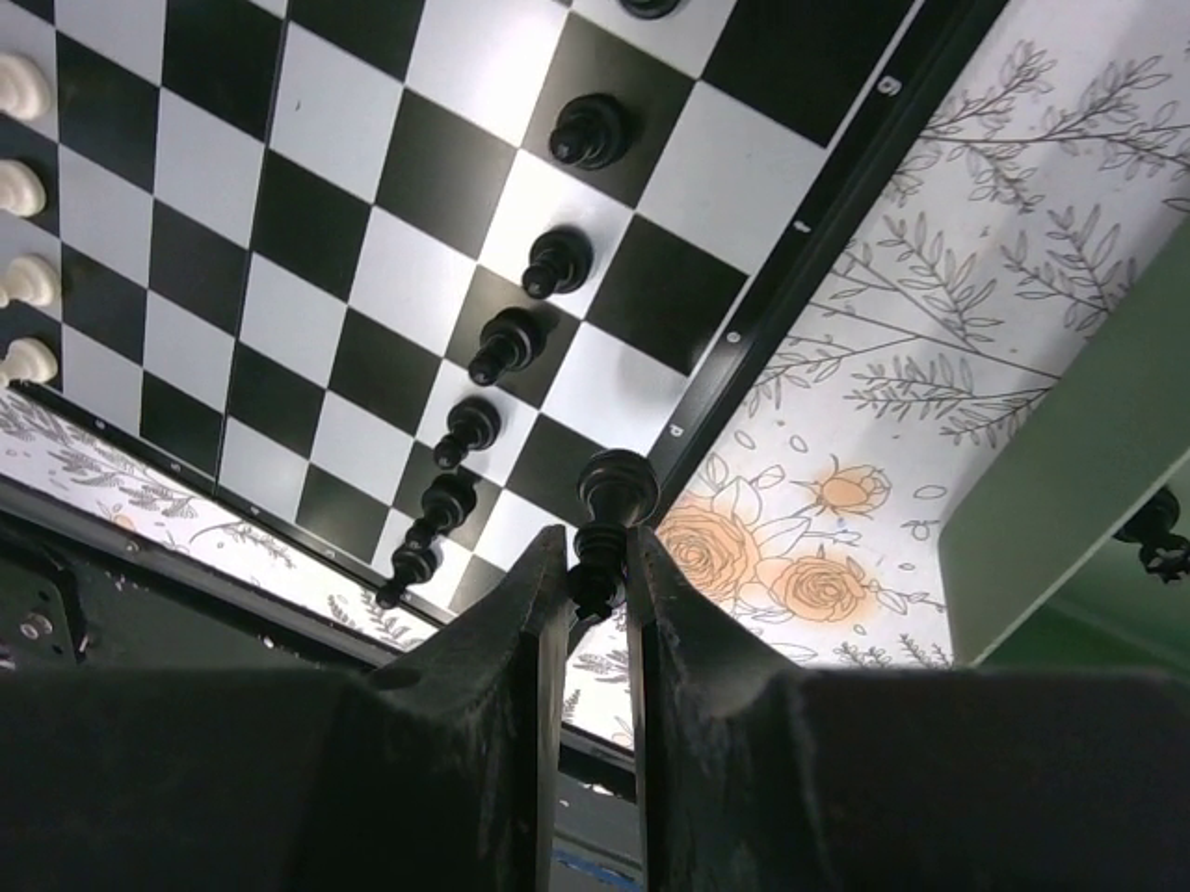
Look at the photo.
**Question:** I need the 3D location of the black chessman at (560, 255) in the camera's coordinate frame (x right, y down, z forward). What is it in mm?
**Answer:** [-10, -48, 176]

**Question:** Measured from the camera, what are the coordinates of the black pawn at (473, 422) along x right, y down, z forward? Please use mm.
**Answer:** [-37, -9, 209]

